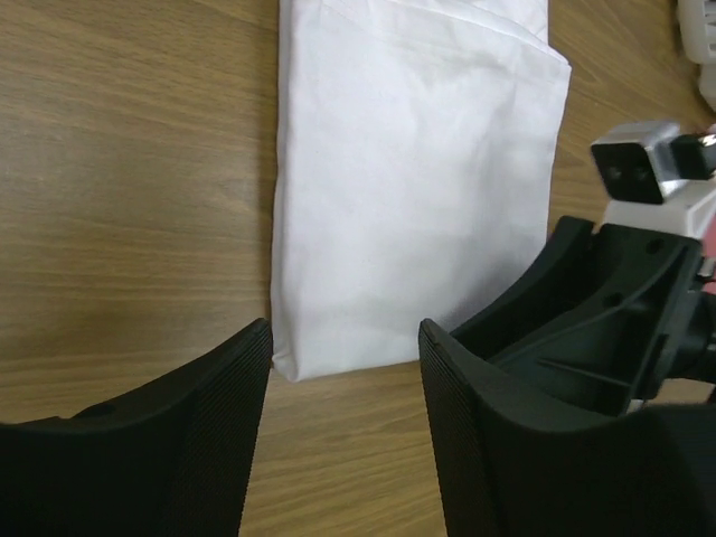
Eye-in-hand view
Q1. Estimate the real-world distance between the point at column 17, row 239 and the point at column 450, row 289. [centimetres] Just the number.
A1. 22.8

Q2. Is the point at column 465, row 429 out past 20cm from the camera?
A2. no

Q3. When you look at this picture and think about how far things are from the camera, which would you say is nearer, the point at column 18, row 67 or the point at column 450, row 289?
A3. point at column 18, row 67

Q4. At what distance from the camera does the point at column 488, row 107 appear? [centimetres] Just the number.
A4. 29.1

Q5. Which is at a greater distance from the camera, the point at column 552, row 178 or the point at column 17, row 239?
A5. point at column 552, row 178

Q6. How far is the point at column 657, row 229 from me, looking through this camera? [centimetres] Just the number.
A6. 22.8

